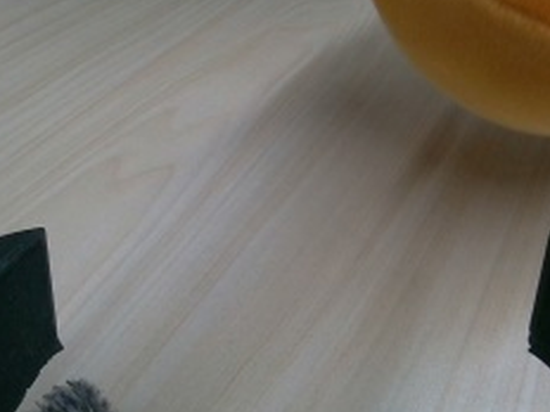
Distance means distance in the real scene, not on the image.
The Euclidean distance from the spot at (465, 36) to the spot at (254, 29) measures 0.159 m.
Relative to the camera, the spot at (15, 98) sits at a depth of 0.233 m.
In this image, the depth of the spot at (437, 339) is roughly 0.177 m.
